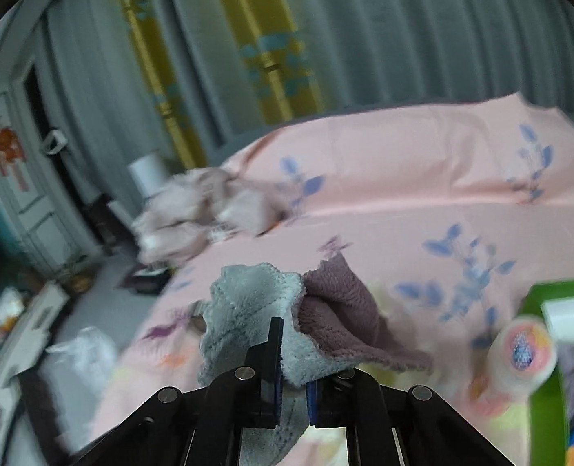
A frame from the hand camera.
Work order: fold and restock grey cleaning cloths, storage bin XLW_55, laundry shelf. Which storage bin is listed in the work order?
XLW_55
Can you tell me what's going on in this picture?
A black gripper holds a bunched-up greyish cloth above a pink surface with a blue floral pattern, with grey and yellow curtains in the background.
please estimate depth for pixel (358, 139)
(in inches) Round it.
20
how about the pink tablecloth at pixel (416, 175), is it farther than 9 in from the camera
Yes.
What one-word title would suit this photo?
Grasping
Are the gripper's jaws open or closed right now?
Closed on some cloth
